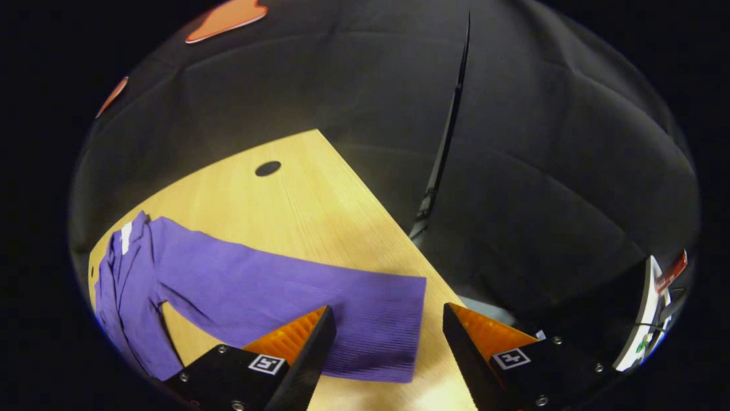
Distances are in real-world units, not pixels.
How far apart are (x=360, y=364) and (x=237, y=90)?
0.511 meters

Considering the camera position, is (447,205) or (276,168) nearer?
(276,168)

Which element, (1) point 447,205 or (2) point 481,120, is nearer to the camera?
(2) point 481,120

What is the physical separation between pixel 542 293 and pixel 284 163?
35.29 inches

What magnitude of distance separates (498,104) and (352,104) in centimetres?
35.7

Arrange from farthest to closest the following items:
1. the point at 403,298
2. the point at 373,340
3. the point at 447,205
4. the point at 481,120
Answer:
the point at 447,205 > the point at 481,120 > the point at 403,298 > the point at 373,340

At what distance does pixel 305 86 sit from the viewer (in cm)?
37.2

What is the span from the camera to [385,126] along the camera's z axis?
52.2 cm

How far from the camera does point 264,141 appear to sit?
1.493ft

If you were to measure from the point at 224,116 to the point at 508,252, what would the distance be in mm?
911

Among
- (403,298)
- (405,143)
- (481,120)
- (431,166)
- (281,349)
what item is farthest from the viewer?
(431,166)

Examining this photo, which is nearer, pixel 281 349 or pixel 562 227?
pixel 281 349

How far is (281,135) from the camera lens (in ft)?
1.530

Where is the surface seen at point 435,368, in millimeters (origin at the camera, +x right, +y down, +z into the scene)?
(58, 159, 126)

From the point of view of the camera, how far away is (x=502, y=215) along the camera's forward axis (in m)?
0.557

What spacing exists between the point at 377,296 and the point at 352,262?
0.178 ft

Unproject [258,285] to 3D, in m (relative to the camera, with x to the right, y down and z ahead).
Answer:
(-0.118, 0.095, 0.197)

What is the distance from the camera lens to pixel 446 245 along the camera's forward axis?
880 millimetres

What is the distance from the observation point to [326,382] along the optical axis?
119 millimetres

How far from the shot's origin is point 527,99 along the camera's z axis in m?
0.323

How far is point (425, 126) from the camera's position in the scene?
21.10 inches

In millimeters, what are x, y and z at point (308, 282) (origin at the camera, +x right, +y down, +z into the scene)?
(-59, 87, 199)

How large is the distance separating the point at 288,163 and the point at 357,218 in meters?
0.221
